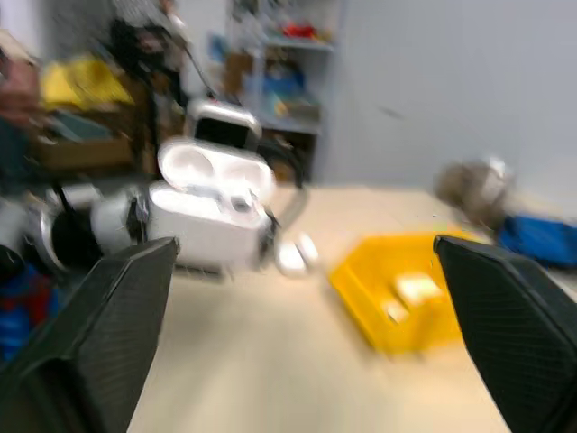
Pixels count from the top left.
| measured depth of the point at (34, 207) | 317 millimetres |
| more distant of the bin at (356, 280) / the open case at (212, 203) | the bin |
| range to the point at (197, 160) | 222 millimetres |
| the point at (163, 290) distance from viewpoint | 92 millimetres |
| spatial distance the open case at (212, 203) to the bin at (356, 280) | 230 millimetres |
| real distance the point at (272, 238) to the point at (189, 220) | 68 millimetres |
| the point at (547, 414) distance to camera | 61 millimetres |
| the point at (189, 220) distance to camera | 195 millimetres |
